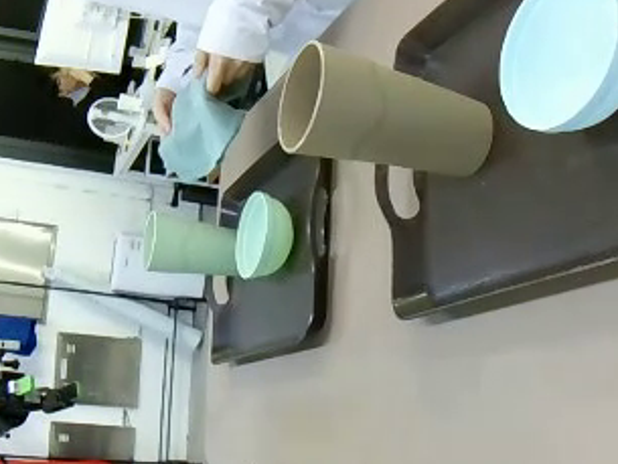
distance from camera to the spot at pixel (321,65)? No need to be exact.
53cm
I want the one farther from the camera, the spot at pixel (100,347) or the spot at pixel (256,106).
the spot at pixel (100,347)
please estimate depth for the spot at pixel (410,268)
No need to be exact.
66cm
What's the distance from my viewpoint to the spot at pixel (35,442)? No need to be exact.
401cm
